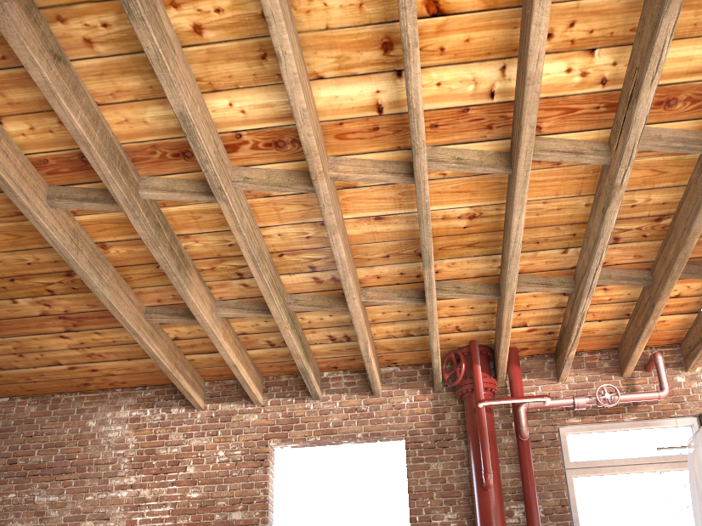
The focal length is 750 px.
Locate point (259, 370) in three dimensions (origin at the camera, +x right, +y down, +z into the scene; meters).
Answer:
(-0.88, 1.04, 7.25)

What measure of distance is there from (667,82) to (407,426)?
398 centimetres

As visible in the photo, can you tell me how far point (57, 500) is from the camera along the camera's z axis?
708 cm

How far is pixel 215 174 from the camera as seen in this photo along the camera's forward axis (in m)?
4.28

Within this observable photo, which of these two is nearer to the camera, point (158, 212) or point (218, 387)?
point (158, 212)

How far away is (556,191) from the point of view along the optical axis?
4.93 metres

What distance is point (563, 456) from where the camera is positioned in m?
6.73

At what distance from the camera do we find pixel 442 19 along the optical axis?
3.73 metres

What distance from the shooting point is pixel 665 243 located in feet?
17.7

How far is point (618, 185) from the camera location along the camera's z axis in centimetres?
445

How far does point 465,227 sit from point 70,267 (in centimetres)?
269

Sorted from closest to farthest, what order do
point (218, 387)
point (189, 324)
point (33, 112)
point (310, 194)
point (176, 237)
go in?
point (33, 112)
point (310, 194)
point (176, 237)
point (189, 324)
point (218, 387)

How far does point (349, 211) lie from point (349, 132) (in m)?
0.77

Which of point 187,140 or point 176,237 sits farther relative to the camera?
point 176,237

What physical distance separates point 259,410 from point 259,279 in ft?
7.83

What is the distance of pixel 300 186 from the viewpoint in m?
4.63

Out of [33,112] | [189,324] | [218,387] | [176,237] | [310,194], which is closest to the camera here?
[33,112]

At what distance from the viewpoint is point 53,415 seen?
24.7 feet

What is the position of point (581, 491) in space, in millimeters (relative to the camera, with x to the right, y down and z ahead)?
(2079, 2049, 6564)

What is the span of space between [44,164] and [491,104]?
266 centimetres

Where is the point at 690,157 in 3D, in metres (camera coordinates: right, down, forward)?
(2.10, -0.65, 4.66)

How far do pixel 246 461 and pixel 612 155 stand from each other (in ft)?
14.4
